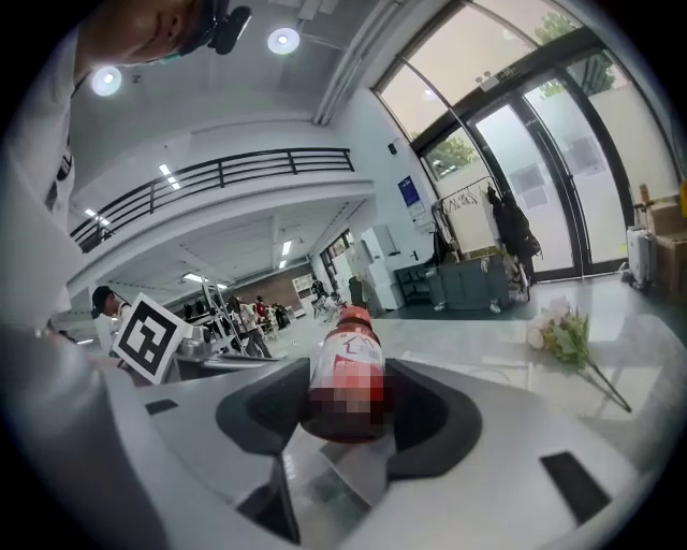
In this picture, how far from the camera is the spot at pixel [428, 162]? 2210 millimeters
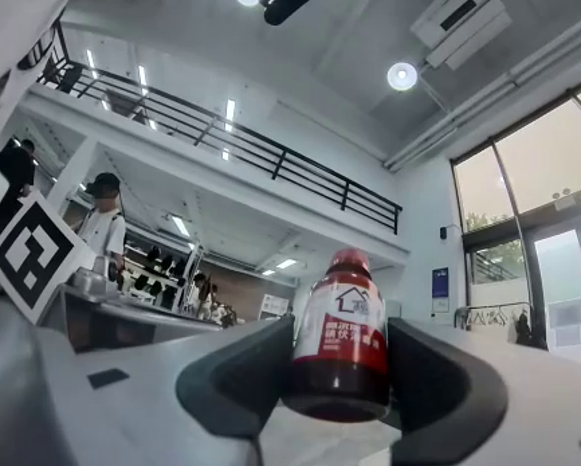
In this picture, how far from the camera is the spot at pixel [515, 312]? 1308 millimeters
